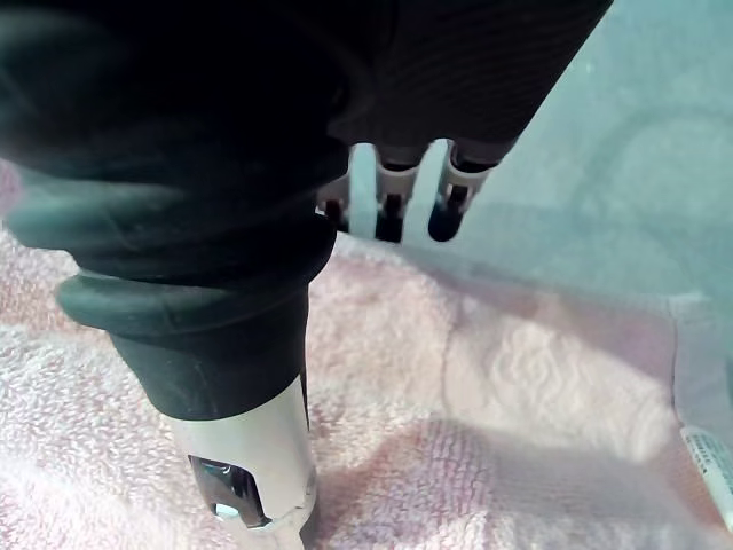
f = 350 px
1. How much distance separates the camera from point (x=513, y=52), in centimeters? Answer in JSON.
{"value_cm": 6.0}
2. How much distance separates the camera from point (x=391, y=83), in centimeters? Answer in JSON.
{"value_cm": 6.2}
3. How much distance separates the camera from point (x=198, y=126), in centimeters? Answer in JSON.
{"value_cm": 4.4}
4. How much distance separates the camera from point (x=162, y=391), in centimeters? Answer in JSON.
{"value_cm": 6.1}
